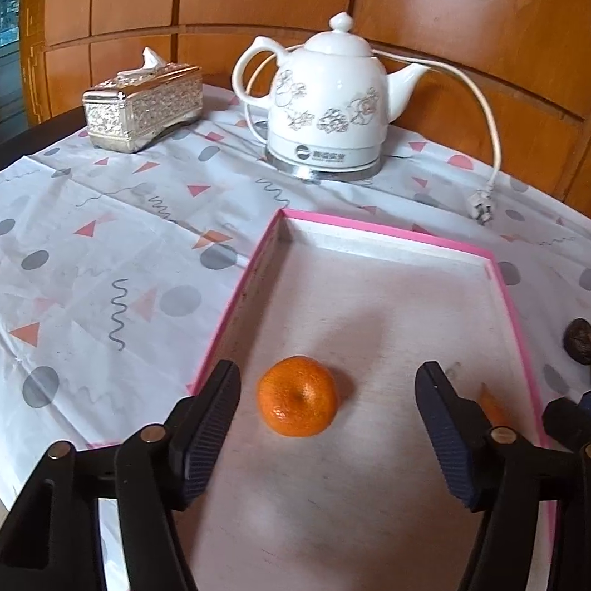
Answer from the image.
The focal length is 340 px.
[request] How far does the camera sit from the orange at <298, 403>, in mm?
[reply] About 150 millimeters.
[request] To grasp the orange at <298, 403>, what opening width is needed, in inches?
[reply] About 1.5 inches.
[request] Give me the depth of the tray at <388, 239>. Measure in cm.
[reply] About 27.9 centimeters.
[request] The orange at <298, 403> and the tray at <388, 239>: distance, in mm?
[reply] About 170 millimeters.
